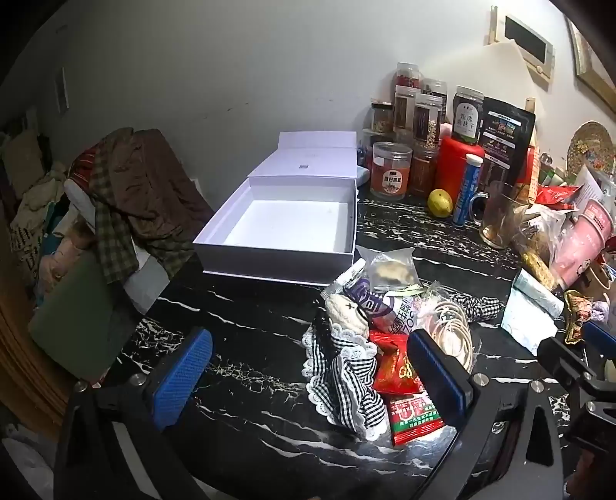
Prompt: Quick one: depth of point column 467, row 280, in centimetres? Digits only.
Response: 30.1

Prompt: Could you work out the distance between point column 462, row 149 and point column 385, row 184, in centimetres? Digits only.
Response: 18.3

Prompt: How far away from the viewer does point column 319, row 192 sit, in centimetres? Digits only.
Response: 45.8

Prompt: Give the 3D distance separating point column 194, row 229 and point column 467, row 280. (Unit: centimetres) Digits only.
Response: 88.7

